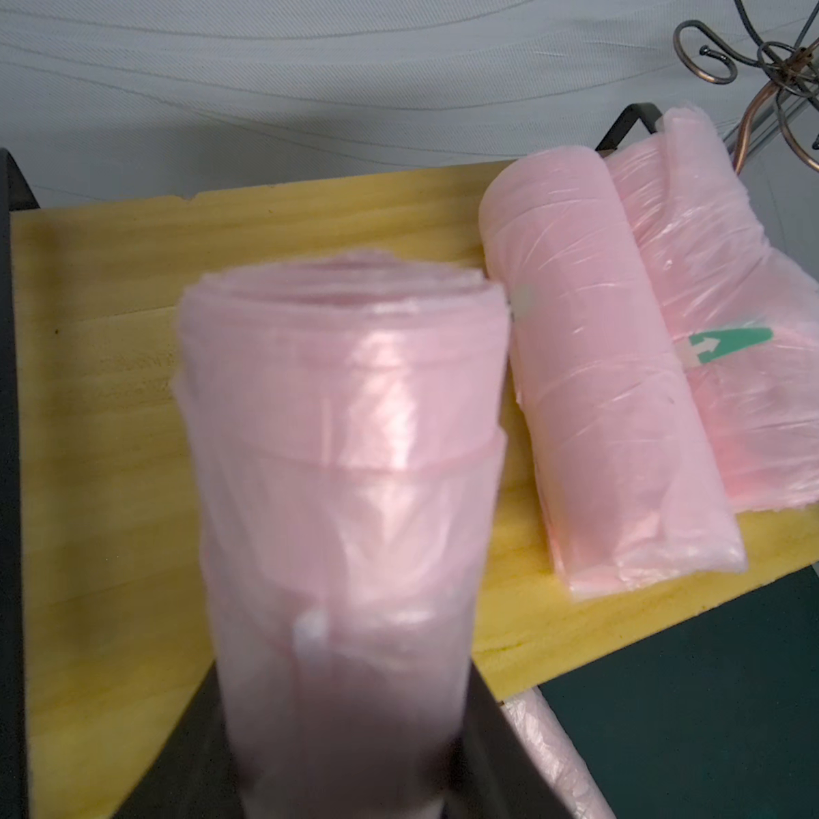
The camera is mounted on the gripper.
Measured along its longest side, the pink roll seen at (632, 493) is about 0.136 meters.
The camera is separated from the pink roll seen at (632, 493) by 0.128 meters.
